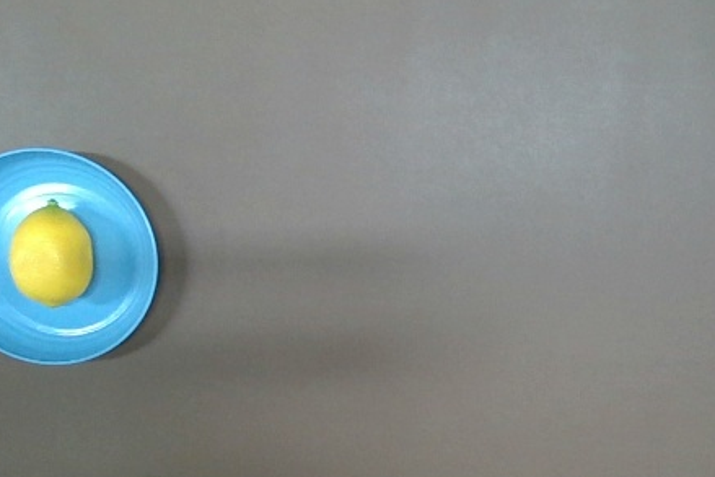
Prompt: So how far away from us is the blue plate in this picture?
Response: 58.3 cm

Prompt: So how far away from us is the lemon in this picture?
Response: 52.6 cm

Prompt: How wide is the lemon, so I know how far to open the claw?
Response: 7.6 cm

